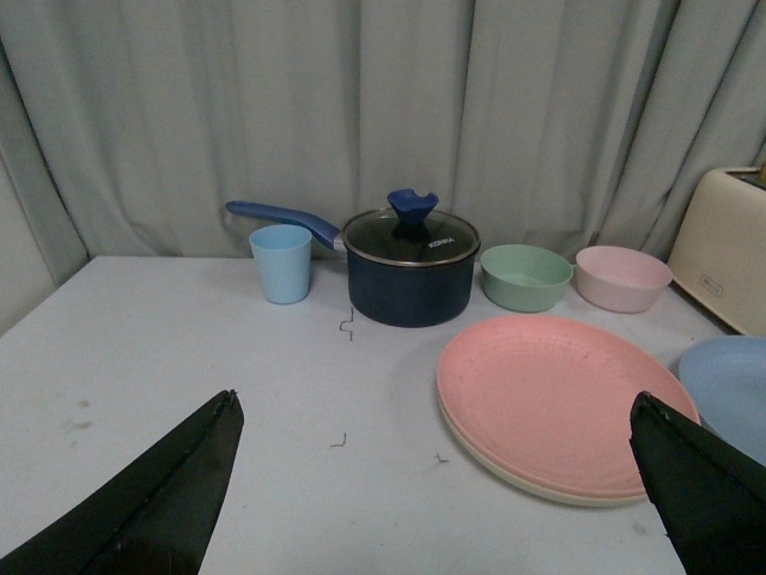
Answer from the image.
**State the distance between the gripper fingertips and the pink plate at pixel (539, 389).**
About 0.401 m.

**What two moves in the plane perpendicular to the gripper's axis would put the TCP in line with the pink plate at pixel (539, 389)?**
0.145 m right and 0.246 m down.

